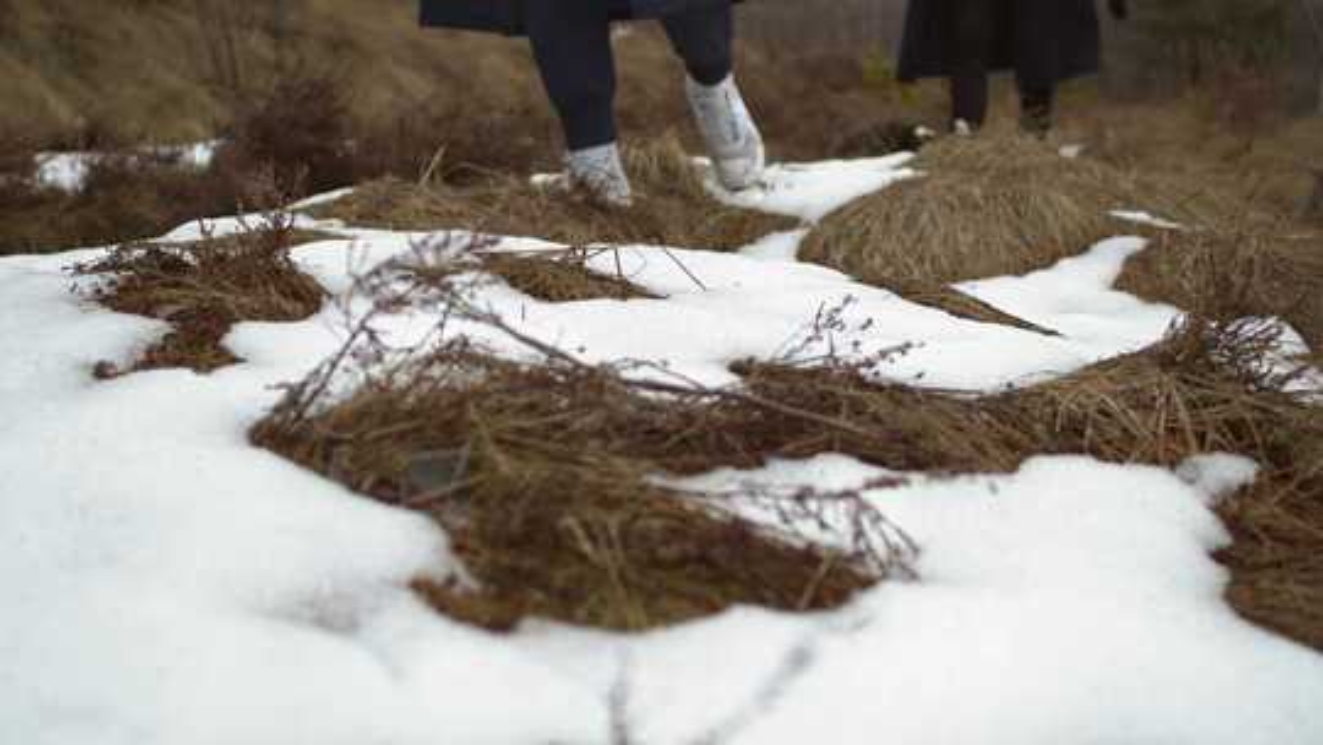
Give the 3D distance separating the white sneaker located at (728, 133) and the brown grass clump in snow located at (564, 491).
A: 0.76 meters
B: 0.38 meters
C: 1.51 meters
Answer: C
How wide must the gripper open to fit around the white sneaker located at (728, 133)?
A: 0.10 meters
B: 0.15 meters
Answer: A
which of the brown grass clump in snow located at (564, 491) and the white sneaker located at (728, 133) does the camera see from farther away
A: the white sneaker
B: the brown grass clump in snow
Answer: A
